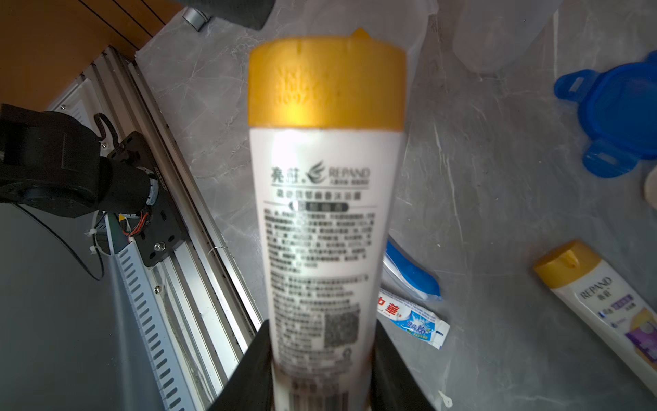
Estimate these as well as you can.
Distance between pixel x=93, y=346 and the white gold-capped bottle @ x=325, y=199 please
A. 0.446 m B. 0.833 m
A.
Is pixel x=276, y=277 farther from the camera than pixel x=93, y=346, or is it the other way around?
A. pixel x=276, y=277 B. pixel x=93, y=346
B.
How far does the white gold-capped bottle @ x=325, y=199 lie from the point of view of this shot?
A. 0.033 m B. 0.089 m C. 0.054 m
C.
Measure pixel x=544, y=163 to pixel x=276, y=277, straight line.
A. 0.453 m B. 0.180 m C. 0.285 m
C.
